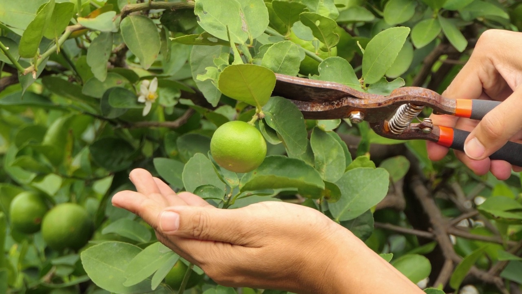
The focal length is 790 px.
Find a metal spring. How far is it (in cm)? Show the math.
Position in the image: (403, 117)
Endpoints: (390, 130), (418, 105)
Span in the image = √((418 - 390)² + (130 - 105)²) = 38 px
Physical span ≈ 3.1 cm
Distance from the camera = focal length · physical span / span in the image = 790 · 3.1 / 38 = 64.4 cm
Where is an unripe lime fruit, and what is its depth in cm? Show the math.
Position in the image: (238, 146)
Endpoints: (212, 137), (265, 156)
Span in the image = √((265 - 212)² + (156 - 137)²) = 56 px
Physical span ≈ 4.0 cm
Distance from the camera = focal length · physical span / span in the image = 790 · 4.0 / 56 = 56.4 cm
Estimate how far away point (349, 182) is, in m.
0.67
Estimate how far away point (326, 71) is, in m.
0.60
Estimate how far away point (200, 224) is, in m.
0.55
